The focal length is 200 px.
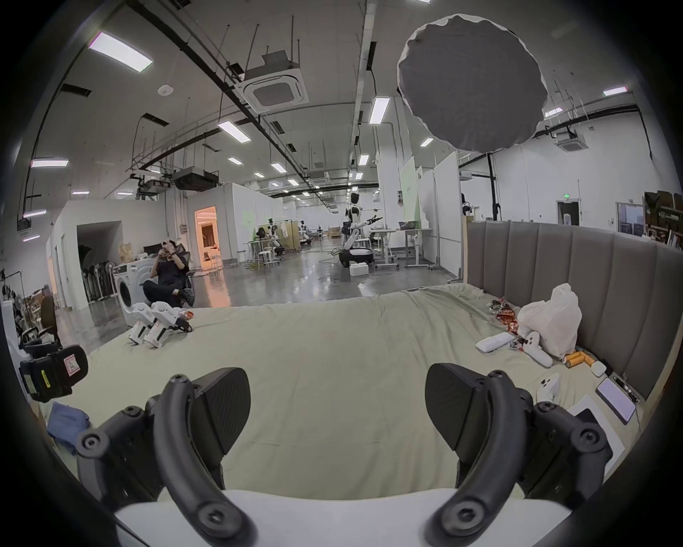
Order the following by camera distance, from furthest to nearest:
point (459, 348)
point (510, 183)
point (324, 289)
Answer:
point (510, 183)
point (324, 289)
point (459, 348)

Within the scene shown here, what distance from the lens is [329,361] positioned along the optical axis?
532 millimetres

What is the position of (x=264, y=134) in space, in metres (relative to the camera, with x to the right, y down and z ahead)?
(-1.996, -3.604, 4.193)

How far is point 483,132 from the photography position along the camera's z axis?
2.461 feet

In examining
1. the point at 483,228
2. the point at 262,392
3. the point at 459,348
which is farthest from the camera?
the point at 483,228

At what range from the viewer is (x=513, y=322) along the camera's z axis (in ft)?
1.714

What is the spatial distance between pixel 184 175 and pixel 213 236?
95.20 inches

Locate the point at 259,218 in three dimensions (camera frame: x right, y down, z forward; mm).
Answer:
(-2914, -1986, 6638)

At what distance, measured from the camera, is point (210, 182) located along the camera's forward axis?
5655mm

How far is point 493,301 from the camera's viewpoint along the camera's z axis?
686 millimetres

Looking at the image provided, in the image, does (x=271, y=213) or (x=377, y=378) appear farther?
(x=271, y=213)

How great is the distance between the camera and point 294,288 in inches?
126.20

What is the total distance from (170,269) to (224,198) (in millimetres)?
5274

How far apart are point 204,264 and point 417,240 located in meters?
6.735

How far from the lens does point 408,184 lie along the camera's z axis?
376.7 cm

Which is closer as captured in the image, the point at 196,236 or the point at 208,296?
the point at 208,296

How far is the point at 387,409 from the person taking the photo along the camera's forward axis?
0.345m

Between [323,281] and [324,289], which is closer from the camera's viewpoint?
[324,289]

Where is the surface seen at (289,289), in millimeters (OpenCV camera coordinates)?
(-856, 252, 3194)

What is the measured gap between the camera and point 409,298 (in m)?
0.915

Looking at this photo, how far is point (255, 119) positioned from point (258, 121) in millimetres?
176

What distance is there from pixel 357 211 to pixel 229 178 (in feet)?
18.014

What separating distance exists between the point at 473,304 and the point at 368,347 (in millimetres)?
485
